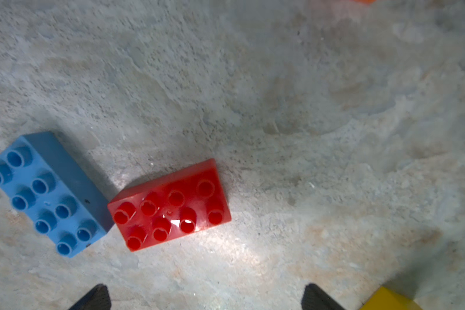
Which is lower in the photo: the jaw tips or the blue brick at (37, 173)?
The jaw tips are lower in the photo.
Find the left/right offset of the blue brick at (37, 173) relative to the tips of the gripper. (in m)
Probably 0.092 metres left.
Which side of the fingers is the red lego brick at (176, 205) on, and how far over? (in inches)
About 0.6 inches left, I think.
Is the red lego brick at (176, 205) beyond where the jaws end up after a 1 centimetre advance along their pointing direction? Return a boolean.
true
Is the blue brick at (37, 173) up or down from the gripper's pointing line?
Shift up.
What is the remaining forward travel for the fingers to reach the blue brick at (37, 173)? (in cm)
3.6 centimetres from the fingertips.
